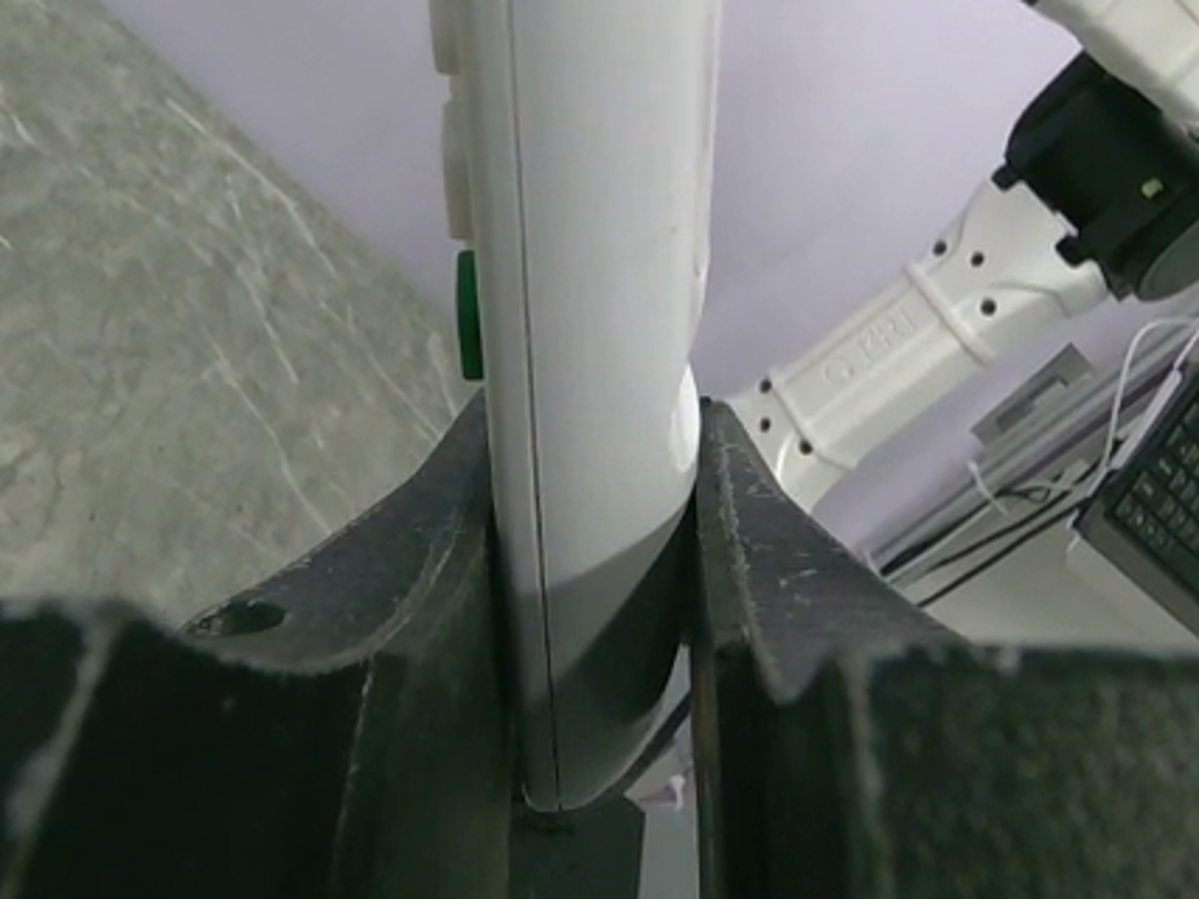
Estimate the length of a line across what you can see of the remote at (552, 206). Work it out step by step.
Real size ~ 2.1 cm
Endpoints: (451, 212), (709, 198)
Size in pixels = sqrt((709 - 451)**2 + (212 - 198)**2) = 258 px
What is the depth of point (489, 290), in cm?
8.6
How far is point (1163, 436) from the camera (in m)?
0.732
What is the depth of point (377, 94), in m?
0.768
